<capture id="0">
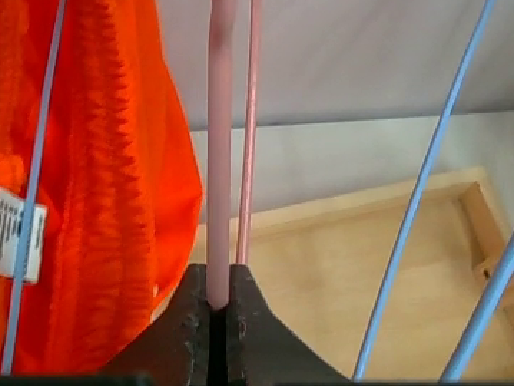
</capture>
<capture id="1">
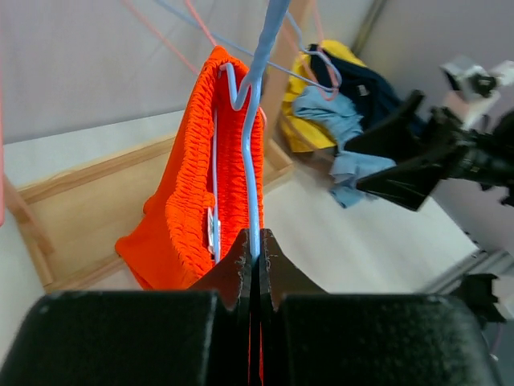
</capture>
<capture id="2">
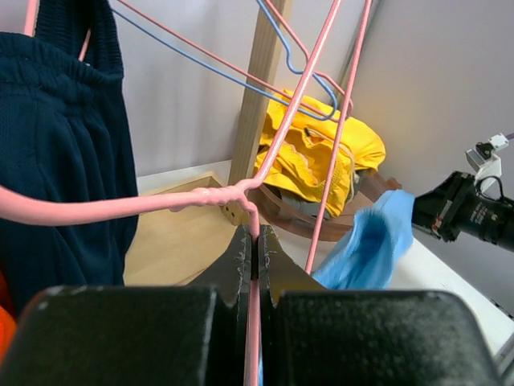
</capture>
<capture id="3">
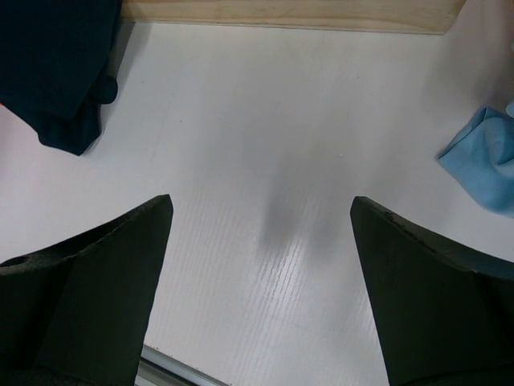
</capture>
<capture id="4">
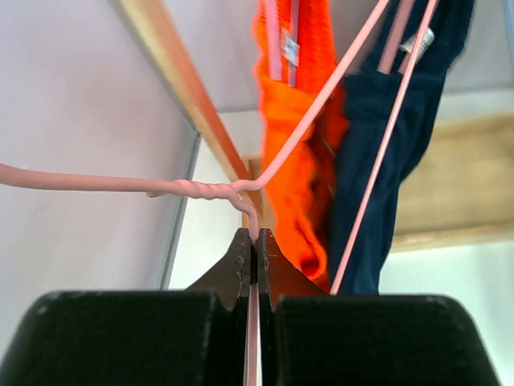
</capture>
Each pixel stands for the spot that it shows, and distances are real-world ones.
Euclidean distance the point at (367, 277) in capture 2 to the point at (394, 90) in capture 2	566 mm
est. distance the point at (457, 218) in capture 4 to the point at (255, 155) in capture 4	408 mm
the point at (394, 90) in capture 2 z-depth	839 mm
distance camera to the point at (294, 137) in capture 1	817 mm
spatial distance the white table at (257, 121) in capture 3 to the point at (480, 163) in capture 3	206 mm
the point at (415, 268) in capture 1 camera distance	741 mm
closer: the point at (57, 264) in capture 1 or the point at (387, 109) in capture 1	the point at (57, 264) in capture 1
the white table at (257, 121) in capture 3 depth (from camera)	315 mm
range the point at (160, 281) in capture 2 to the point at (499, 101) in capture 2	772 mm
